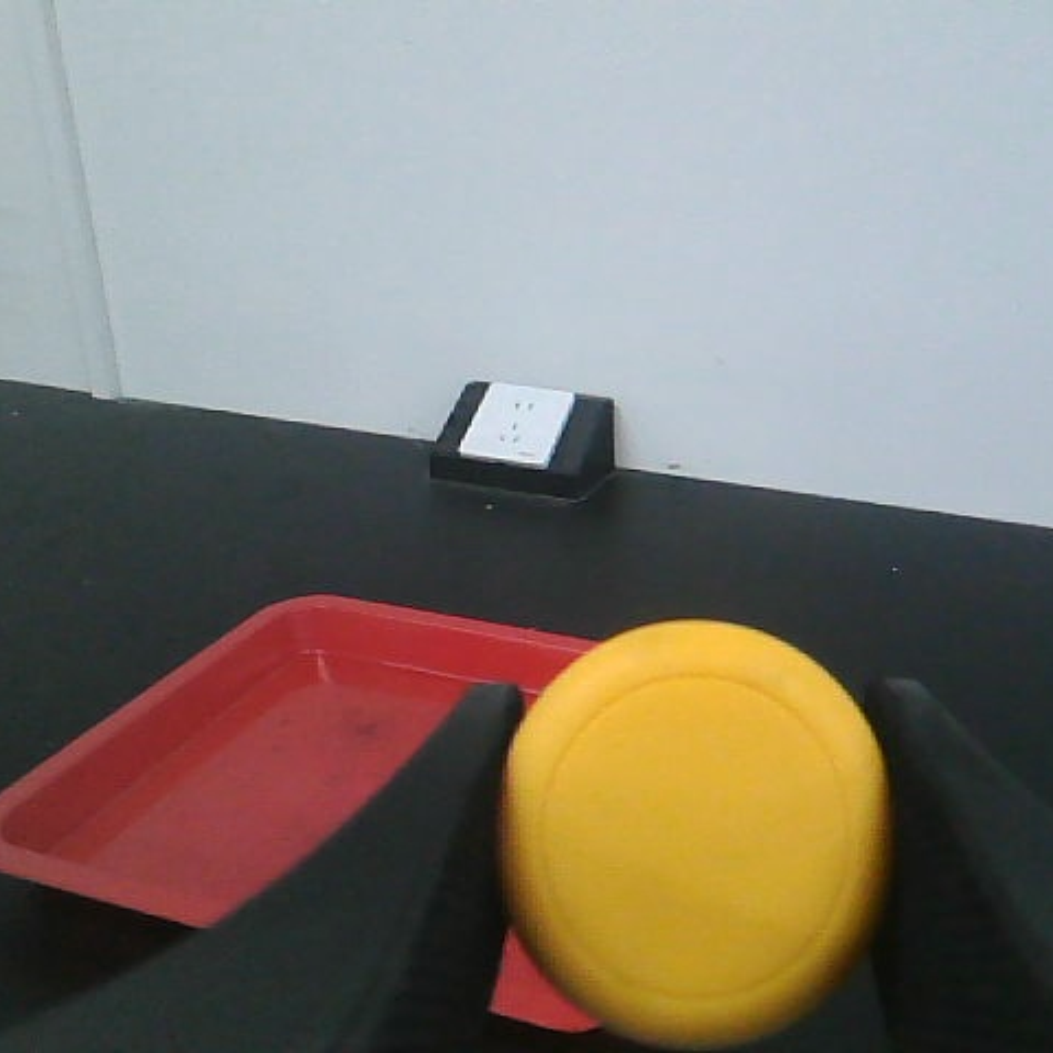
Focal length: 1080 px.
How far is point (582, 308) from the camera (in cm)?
98.7
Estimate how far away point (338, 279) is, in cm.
105.4
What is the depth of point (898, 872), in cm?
10.2
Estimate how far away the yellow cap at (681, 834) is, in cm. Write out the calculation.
Real size ~ 3.6 cm
Opposite edges: (505, 834), (887, 834)
Size in the image = 887 - 505 = 382 px
Depth = focal length * real size / size in the image = 1080 * 3.6 / 382 = 10.2 cm
